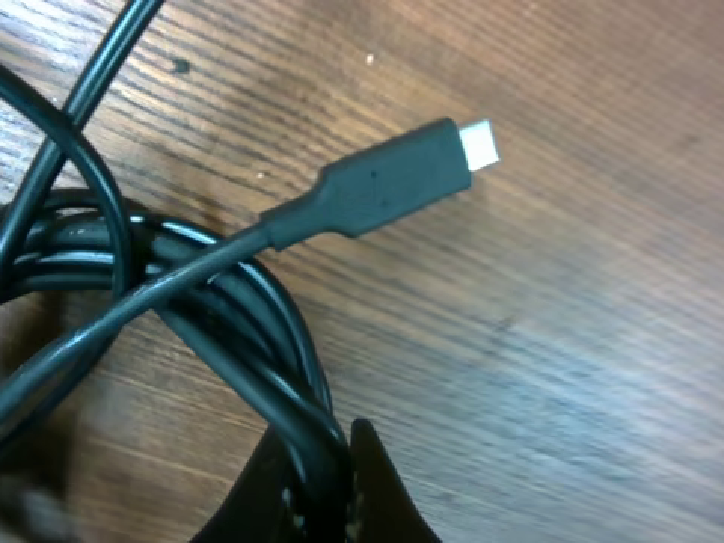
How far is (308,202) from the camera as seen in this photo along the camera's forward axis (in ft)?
0.238

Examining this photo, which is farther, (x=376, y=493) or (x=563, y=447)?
(x=563, y=447)

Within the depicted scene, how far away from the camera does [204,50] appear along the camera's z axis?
9.4 cm

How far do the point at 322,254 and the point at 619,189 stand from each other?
73mm

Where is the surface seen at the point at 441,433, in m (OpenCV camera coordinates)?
(0.019, 0.039, 0.118)

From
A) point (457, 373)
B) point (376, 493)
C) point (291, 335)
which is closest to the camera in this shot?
point (376, 493)

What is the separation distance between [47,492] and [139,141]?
0.076m

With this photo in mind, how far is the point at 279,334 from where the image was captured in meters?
0.086

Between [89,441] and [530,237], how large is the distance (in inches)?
4.23

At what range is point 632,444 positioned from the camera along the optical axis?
0.132m

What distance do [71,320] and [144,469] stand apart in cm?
3.6

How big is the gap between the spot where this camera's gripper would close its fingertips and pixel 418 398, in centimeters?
3.0

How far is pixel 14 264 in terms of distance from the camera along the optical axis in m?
0.078

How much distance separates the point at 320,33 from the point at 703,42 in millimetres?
91

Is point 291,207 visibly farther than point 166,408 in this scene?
No

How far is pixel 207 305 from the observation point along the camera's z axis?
0.084m

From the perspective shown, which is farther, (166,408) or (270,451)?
(166,408)

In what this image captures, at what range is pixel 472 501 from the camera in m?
0.123

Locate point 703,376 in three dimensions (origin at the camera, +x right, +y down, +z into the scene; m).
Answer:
(0.089, 0.027, 0.134)

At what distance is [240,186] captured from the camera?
10.0 cm

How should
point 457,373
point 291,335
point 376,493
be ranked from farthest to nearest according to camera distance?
point 457,373 > point 291,335 > point 376,493

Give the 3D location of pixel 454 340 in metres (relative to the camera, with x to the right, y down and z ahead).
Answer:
(0.021, 0.016, 0.116)

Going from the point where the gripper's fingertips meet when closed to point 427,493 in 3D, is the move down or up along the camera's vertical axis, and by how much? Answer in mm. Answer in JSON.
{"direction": "down", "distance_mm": 20}

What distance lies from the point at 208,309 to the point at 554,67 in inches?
3.61

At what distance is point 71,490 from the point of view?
9.9 cm

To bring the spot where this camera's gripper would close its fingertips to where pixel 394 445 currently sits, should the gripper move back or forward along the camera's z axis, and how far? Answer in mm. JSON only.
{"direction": "forward", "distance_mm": 21}

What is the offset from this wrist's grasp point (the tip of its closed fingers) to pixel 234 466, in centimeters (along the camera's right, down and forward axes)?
(-2.0, 1.0, 1.3)
